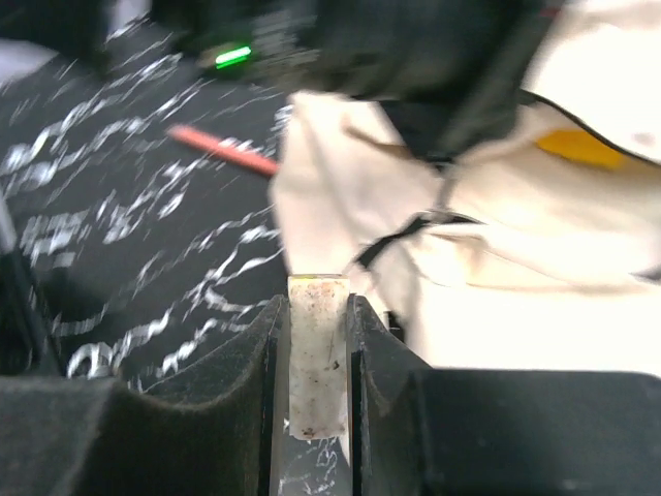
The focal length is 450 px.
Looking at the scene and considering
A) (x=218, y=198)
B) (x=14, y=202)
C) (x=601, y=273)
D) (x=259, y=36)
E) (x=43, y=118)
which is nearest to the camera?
(x=259, y=36)

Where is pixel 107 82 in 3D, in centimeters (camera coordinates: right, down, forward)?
(-24.9, -18.6, 50.7)

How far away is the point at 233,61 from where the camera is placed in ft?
0.427

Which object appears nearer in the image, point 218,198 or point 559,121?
point 559,121

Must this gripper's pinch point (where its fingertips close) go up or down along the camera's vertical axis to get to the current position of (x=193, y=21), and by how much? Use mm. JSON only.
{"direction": "up", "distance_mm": 85}

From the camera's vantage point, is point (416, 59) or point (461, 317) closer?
point (416, 59)

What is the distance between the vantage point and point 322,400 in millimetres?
143

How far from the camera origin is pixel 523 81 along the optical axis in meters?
0.187

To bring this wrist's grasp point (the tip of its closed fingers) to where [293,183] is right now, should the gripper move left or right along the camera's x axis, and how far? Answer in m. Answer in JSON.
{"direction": "left", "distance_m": 0.024}

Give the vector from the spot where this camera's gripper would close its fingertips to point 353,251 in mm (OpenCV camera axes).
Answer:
(20, -17, 155)

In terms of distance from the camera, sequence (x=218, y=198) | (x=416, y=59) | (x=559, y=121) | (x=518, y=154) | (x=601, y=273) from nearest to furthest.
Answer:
(x=416, y=59) < (x=601, y=273) < (x=559, y=121) < (x=518, y=154) < (x=218, y=198)

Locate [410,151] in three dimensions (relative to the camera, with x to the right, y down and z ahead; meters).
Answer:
(0.039, -0.047, 0.216)

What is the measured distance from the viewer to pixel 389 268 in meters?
0.268

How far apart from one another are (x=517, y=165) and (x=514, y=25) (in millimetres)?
160

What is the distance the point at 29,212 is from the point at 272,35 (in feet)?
1.362

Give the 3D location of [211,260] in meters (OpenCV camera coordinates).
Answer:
(-0.102, 0.011, 0.388)

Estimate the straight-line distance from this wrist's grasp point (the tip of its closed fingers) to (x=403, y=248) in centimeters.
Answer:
12.2

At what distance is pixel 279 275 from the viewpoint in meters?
0.373

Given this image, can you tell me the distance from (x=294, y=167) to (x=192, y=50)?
20.5cm

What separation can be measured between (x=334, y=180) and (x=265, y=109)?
0.580ft

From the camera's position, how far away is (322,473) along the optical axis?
303 mm

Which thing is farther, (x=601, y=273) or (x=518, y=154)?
(x=518, y=154)

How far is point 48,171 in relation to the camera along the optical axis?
460mm

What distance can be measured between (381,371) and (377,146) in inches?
10.47

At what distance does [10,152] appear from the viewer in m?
0.479

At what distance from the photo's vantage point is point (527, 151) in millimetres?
312

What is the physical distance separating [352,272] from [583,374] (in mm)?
269
